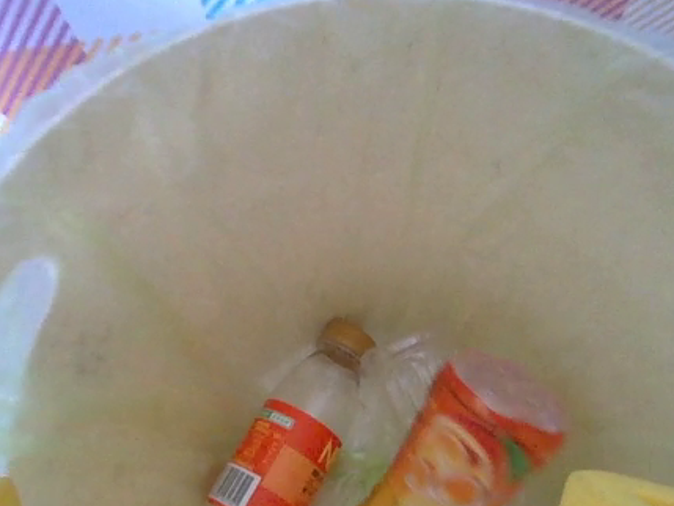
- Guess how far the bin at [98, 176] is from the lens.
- It's 21.1cm away.
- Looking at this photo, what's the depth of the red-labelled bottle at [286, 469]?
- I'd say 36.1cm.
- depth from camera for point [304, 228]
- The depth is 30.5cm.
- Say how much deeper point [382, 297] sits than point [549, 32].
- Looks like 17.5cm.
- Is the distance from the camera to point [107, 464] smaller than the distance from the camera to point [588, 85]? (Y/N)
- N
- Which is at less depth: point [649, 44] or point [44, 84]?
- Point [649, 44], it seems.
